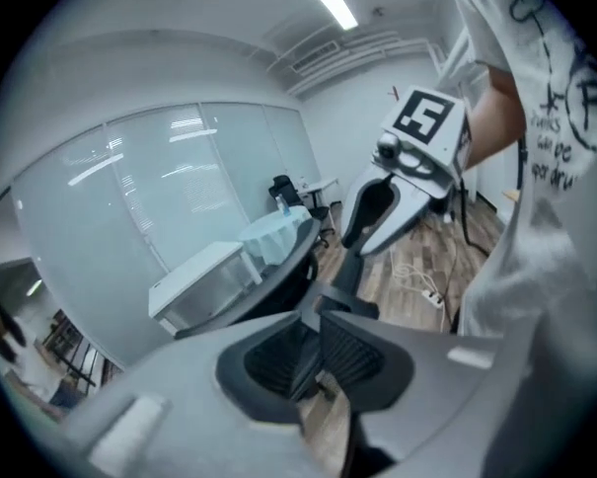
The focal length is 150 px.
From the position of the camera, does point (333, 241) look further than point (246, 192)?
Yes

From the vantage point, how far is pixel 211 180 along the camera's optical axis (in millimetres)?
1593

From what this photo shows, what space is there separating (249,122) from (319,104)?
5.827 ft

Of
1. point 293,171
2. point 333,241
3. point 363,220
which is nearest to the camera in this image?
point 363,220

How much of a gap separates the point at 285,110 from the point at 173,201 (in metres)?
2.80

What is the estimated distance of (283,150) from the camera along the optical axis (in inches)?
99.68

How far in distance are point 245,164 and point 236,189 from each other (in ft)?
1.36

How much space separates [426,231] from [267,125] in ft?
9.90

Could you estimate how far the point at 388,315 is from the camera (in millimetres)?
1017

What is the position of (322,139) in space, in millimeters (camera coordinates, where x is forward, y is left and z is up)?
(2982, -526, 2247)

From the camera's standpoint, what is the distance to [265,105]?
2140mm

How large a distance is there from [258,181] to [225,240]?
3.335 ft

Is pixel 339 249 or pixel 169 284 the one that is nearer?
pixel 169 284

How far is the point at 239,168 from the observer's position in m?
1.88

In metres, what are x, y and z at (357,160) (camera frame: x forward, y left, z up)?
(2.831, -1.253, 1.679)

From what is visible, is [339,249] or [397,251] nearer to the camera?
[397,251]

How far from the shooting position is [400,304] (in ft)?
3.43

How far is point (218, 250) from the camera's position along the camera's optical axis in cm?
123.4

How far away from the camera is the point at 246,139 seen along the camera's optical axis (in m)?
1.93

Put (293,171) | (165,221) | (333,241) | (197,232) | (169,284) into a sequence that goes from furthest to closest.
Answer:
(293,171) > (333,241) > (197,232) > (165,221) > (169,284)

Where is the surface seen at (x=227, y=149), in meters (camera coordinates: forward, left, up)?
(1.721, 0.954, 1.201)

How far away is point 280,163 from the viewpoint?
2.49 meters

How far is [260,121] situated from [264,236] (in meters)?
2.13
